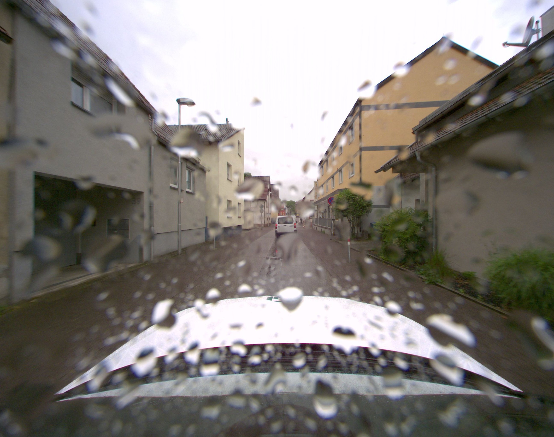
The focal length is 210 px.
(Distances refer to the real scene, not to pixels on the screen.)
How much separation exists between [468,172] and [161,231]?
982cm

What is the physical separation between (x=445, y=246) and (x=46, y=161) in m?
9.60

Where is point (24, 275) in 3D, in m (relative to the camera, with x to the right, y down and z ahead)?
(-4.57, 1.03, 3.69)

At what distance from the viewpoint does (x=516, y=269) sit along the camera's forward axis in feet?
10.5

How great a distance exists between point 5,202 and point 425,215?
951 cm

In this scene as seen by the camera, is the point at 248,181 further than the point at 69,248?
Yes

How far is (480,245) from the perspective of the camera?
481cm

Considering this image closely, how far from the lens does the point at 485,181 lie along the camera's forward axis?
15.3 ft

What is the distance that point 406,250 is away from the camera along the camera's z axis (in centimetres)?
616

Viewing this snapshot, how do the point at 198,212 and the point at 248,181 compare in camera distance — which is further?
the point at 248,181

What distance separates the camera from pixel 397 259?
667 centimetres

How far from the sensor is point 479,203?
4.85m

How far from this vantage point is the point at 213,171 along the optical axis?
13640mm

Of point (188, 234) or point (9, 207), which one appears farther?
point (188, 234)

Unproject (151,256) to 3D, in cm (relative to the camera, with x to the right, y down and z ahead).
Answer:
(-453, 134, 723)

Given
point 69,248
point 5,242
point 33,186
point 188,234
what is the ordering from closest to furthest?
point 5,242, point 33,186, point 69,248, point 188,234

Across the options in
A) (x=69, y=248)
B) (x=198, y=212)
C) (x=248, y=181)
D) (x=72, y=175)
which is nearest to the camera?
(x=72, y=175)

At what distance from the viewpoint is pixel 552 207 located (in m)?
3.53

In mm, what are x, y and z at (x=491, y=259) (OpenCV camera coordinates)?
(3560, 700, 3510)

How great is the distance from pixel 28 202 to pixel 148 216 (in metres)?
3.47

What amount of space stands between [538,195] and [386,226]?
3.28 m

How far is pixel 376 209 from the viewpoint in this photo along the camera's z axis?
1389 centimetres

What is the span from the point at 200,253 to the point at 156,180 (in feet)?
11.0
